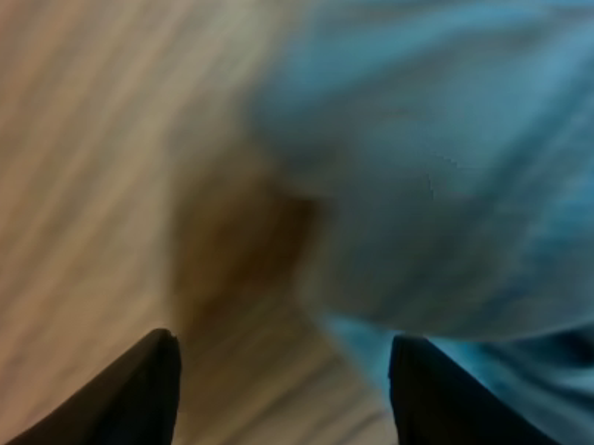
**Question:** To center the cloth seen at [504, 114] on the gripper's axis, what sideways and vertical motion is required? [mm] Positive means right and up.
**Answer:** 44, 44

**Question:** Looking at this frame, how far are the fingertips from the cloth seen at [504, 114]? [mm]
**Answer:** 65

